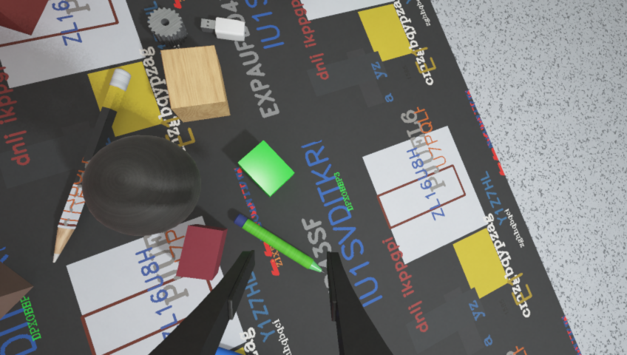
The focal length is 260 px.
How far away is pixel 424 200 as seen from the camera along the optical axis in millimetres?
251

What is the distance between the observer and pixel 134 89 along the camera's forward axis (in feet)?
0.710

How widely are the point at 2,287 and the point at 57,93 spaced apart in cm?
14.0

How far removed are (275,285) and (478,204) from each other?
20.9cm

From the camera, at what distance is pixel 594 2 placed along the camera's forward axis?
133.1 centimetres

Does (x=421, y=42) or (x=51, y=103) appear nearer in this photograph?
(x=51, y=103)

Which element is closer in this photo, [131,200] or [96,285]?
[131,200]

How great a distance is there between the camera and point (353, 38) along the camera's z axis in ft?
0.853

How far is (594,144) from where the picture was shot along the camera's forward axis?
121.0cm

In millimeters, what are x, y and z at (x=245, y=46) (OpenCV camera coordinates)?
(-62, -118, 238)

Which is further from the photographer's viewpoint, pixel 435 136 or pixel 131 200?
pixel 435 136

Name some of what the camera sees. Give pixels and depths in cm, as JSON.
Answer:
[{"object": "block", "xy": [202, 252], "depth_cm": 18.7}, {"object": "ball", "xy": [141, 185], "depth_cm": 14.9}, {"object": "pencil", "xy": [94, 146], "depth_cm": 19.6}, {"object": "pen", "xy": [276, 242], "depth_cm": 21.3}, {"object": "plug", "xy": [225, 28], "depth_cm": 22.7}, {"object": "gear", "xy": [167, 27], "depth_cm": 21.4}]

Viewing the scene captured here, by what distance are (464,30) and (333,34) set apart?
1.215 metres

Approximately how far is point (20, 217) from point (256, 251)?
170 mm

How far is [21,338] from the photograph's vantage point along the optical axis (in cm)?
18.2

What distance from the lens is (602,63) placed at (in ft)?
4.217

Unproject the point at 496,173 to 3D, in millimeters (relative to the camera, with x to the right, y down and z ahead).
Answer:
(187, -4, 270)

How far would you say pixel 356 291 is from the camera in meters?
0.228
